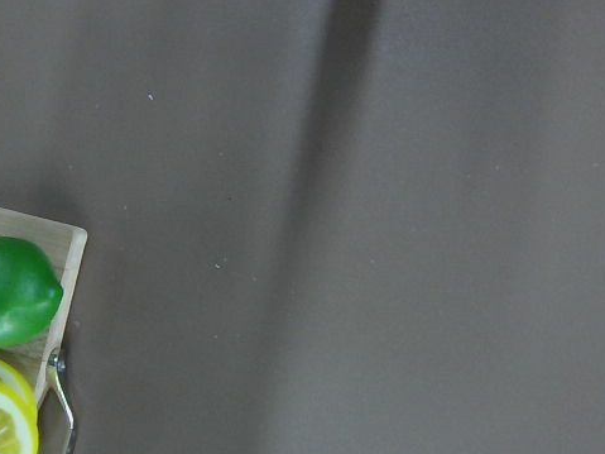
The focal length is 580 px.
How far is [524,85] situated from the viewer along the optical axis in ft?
0.942

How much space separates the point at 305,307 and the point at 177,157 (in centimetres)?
9.7

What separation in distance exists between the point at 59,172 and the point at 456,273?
0.200 metres

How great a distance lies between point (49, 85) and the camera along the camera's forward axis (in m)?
0.289

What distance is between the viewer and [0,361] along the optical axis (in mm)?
261

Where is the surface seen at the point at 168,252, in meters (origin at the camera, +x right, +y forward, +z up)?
(-0.066, 0.284, -0.012)

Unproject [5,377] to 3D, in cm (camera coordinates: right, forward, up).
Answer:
(-13.3, 25.7, -6.7)

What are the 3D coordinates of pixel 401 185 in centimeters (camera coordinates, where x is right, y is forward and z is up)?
(4.8, 28.5, 2.0)

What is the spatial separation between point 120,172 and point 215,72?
0.222 feet

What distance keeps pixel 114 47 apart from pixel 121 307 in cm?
12.9

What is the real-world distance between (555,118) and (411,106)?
69 millimetres

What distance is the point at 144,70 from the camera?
0.947 ft

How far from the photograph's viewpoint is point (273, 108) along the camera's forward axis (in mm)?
287

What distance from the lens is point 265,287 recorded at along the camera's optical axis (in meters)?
0.283

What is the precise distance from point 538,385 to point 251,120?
0.188 metres

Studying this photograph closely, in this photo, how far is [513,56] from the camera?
11.34 inches

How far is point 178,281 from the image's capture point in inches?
11.17

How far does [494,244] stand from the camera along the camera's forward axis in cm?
28.4
